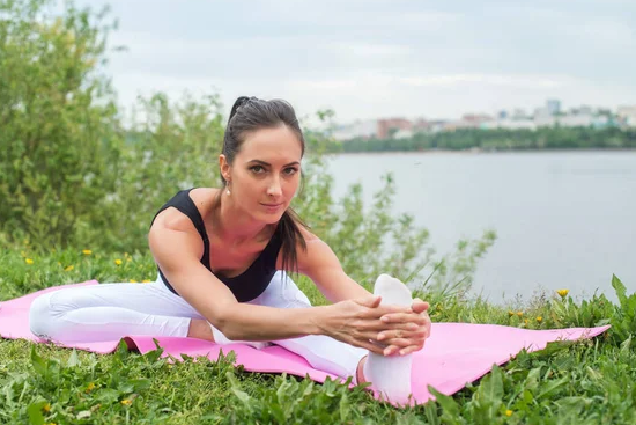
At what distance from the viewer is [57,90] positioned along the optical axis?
26.0 ft

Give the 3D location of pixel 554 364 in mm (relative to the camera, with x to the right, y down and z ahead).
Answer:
(990, 634, 3171)

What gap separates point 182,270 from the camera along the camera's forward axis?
3215mm

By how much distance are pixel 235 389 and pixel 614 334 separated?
1821 mm

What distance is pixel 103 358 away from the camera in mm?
3422

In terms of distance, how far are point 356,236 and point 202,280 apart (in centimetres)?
488

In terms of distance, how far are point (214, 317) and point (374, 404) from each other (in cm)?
73

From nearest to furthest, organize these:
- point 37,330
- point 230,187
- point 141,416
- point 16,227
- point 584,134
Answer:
point 141,416, point 230,187, point 37,330, point 16,227, point 584,134

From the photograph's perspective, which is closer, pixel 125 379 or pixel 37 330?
pixel 125 379

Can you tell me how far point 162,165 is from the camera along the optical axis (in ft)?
26.0

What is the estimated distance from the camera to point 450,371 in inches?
126

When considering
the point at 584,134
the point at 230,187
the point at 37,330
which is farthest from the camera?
the point at 584,134

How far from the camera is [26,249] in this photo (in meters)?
6.81

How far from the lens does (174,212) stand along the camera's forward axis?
3415 mm

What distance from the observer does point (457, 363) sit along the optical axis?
10.7 ft

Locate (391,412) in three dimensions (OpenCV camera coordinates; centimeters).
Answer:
(27, 73, 277)

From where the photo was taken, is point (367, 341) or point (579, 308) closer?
point (367, 341)

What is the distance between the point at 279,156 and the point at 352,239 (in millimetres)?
4881

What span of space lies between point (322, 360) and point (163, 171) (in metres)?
4.84

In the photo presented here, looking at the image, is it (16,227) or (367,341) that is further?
(16,227)

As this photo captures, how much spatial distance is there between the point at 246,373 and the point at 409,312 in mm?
858

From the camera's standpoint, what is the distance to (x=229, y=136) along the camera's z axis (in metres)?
3.31

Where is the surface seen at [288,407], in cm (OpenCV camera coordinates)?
(-10, 68, 265)
